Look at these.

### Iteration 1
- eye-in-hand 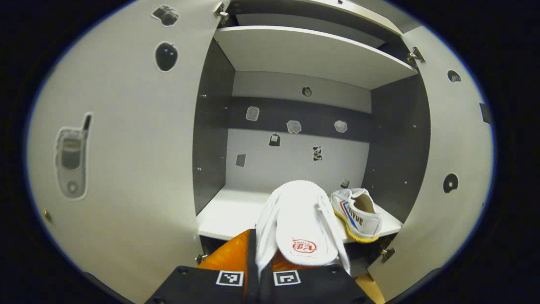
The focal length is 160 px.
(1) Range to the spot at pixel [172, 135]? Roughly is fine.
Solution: About 6 in.
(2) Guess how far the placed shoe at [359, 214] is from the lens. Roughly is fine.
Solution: About 9 in.
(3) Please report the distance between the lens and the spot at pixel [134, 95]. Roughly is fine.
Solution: About 3 in.

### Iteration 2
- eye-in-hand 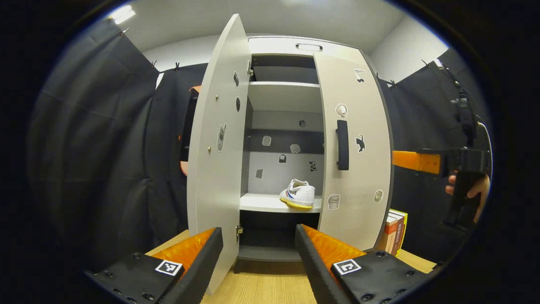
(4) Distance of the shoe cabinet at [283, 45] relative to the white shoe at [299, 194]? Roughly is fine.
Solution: About 25 in.
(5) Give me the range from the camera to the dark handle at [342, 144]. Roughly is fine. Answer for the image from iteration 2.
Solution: About 15 in.
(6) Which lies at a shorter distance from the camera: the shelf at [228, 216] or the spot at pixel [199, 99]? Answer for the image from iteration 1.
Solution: The spot at pixel [199, 99].
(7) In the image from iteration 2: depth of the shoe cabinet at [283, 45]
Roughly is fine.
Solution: About 20 in.
